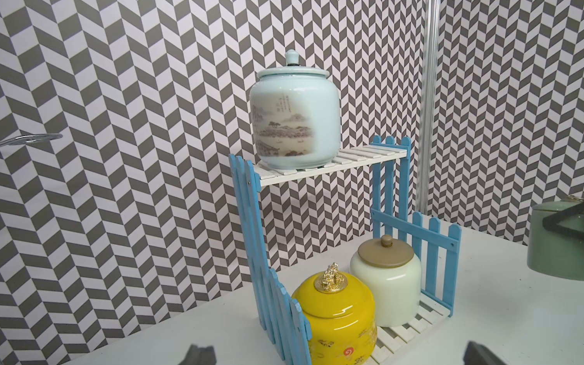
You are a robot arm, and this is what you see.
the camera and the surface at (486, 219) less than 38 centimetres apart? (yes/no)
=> No
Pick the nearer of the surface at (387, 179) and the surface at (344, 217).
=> The surface at (387, 179)
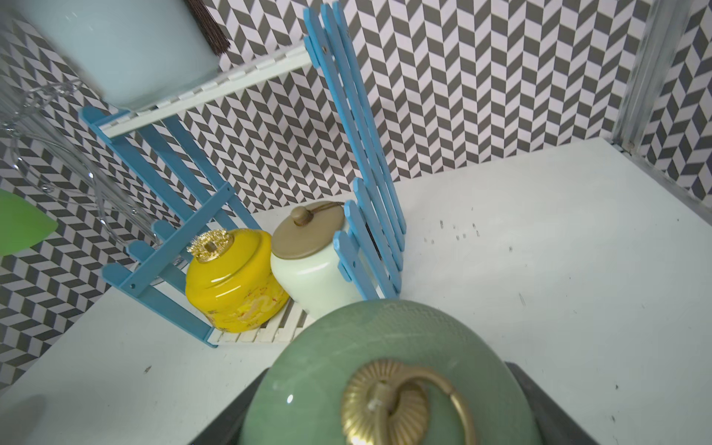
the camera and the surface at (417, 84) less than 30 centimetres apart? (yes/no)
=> No
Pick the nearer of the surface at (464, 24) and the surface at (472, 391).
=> The surface at (472, 391)
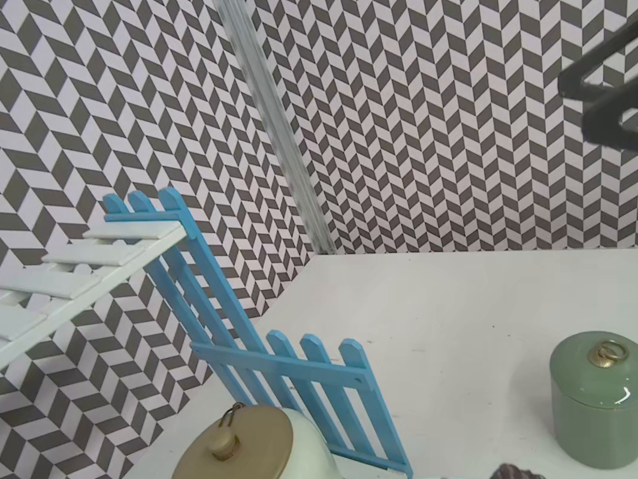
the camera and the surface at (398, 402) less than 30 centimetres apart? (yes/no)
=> No
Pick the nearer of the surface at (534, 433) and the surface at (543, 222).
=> The surface at (534, 433)
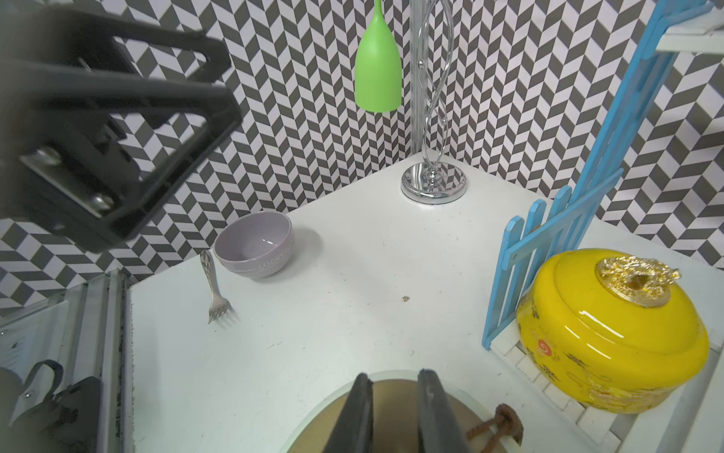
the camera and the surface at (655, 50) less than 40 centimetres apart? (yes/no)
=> Yes
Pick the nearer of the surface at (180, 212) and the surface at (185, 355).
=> The surface at (185, 355)
